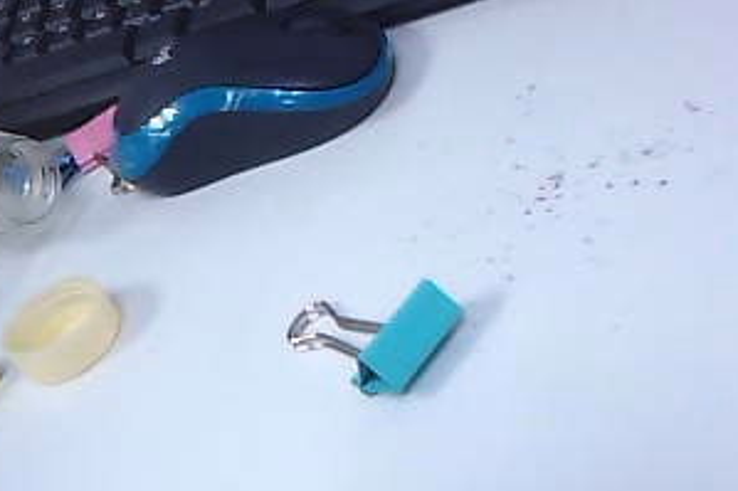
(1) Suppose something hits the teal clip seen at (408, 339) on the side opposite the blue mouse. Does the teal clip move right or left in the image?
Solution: left
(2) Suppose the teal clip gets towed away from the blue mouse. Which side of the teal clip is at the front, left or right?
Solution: right
